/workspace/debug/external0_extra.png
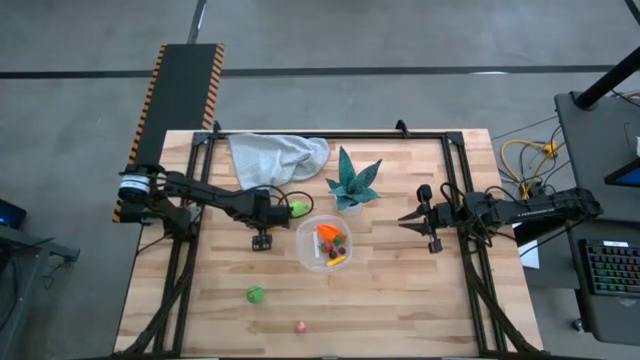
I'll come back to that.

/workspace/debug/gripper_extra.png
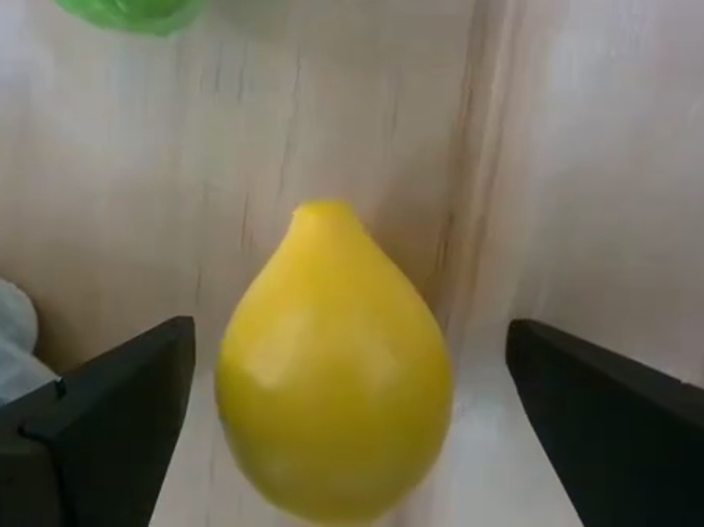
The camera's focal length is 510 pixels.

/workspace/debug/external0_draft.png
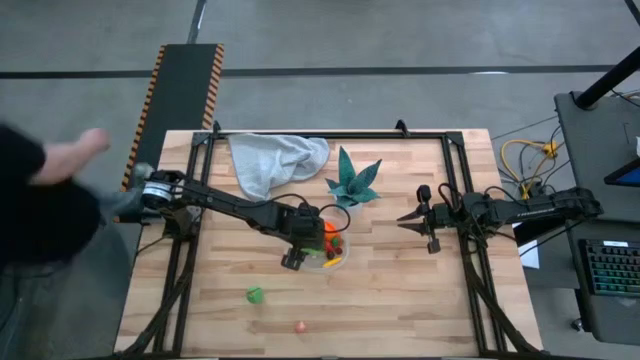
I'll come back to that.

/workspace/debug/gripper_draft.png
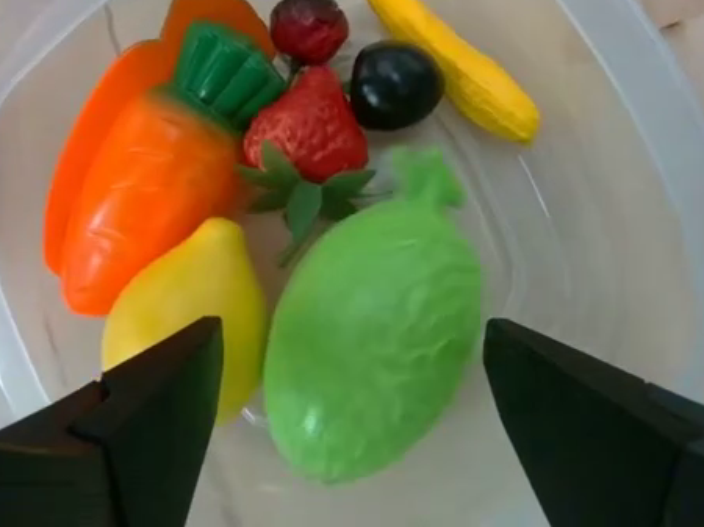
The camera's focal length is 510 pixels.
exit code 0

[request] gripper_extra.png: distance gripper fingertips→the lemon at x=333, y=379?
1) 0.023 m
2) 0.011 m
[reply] 1) 0.023 m
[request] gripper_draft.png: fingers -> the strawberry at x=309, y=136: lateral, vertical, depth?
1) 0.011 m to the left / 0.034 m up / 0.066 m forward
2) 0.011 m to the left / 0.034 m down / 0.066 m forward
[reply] 1) 0.011 m to the left / 0.034 m up / 0.066 m forward
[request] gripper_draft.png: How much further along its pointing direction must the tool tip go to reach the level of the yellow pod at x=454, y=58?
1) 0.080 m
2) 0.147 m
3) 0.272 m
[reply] 1) 0.080 m
